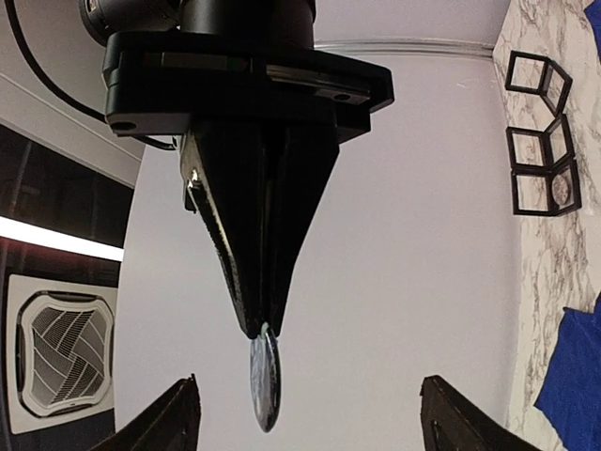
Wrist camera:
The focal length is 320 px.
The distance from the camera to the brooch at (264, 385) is 10.6 centimetres.
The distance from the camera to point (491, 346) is 52.2 centimetres.
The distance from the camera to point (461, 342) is 54.2 centimetres.
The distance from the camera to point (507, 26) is 48.2 centimetres.
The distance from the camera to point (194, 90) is 7.7 centimetres.
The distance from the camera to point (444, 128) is 63.7 centimetres.
